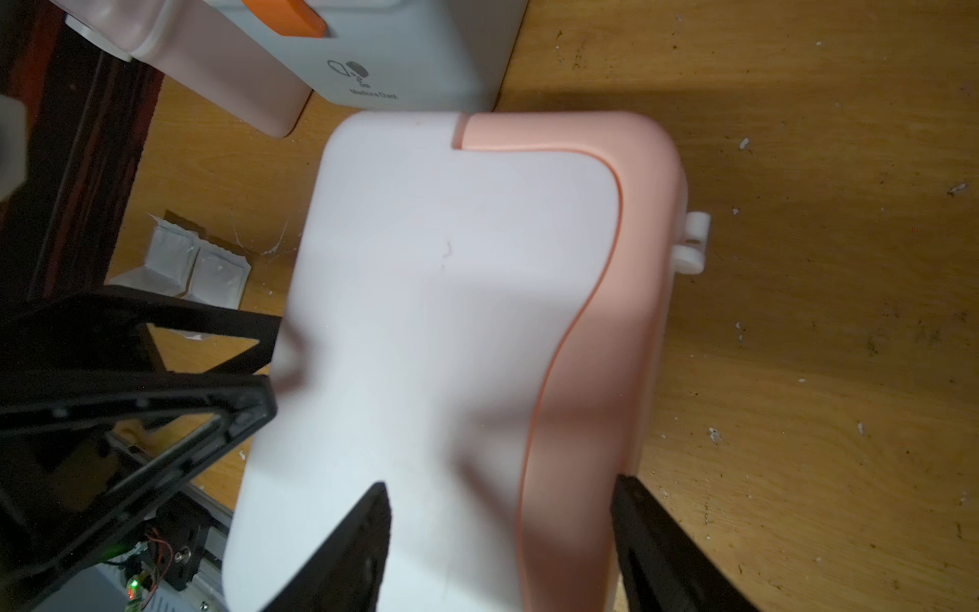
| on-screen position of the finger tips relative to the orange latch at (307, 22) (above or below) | below |
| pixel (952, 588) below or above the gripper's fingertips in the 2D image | below |
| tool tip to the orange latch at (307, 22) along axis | 214mm |
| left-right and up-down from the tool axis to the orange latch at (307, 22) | 126mm left and 142mm up |
